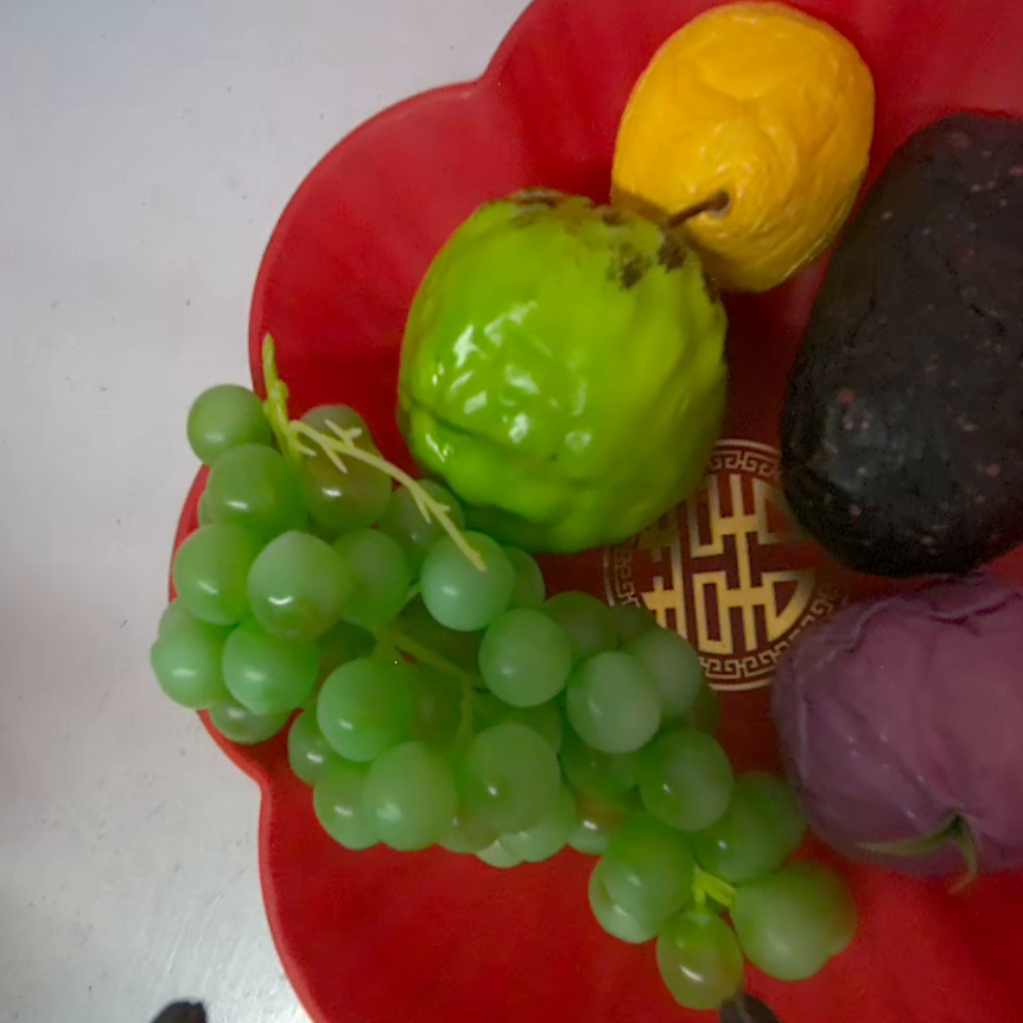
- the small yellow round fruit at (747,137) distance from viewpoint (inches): 6
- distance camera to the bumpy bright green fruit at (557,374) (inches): 6
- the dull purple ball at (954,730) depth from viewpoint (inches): 5
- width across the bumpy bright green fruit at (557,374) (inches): 3
